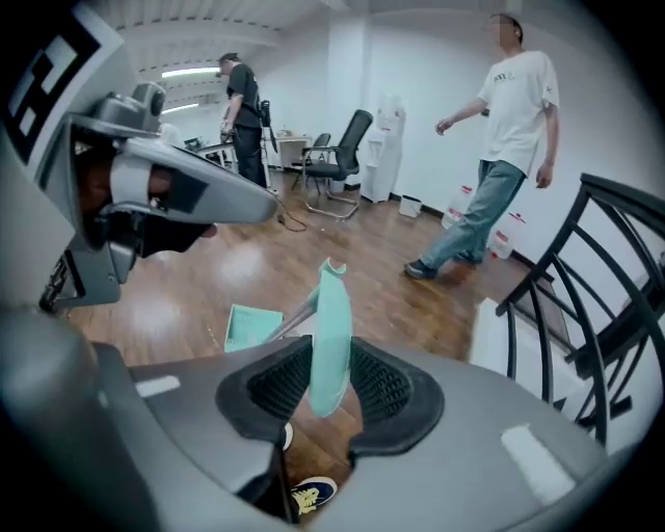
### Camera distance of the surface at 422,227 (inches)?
Maybe 55.1 inches.

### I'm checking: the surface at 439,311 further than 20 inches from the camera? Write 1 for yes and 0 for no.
1

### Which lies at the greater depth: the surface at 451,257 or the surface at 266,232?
It's the surface at 266,232.

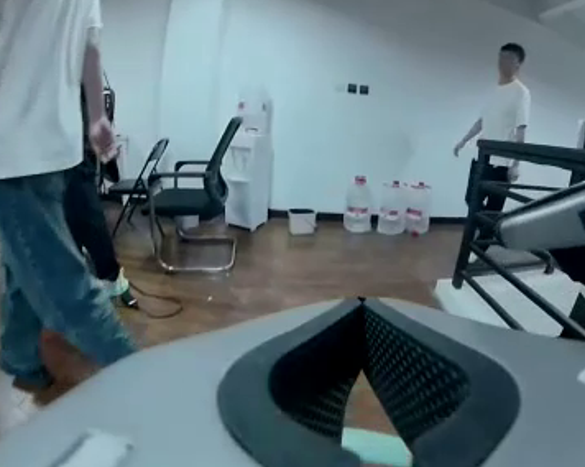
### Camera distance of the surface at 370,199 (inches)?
Maybe 80.5 inches.

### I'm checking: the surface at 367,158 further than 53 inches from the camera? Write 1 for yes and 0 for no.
1

